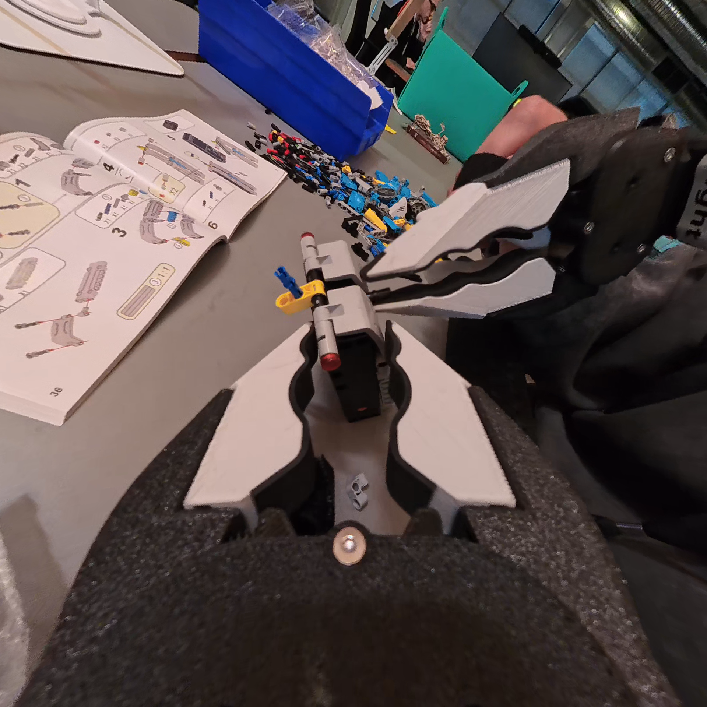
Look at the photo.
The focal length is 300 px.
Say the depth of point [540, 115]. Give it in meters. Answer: About 0.148 m.
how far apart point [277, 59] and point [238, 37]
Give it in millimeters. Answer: Around 63 mm.
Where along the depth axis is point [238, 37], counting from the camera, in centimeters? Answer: I'd say 43.1 cm.
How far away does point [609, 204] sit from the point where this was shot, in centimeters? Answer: That's 14.2 cm.
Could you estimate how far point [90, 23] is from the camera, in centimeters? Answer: Estimated at 33.5 cm.
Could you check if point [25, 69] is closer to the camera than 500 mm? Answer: Yes
